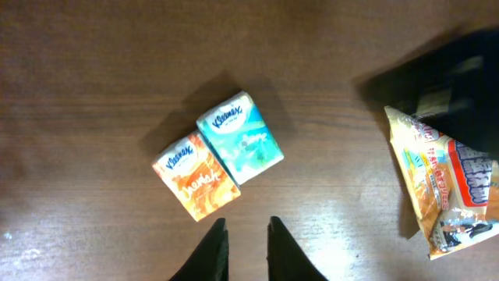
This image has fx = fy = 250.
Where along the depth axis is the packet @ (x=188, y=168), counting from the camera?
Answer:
approx. 0.232 m
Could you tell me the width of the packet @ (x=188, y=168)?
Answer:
approx. 0.051 m
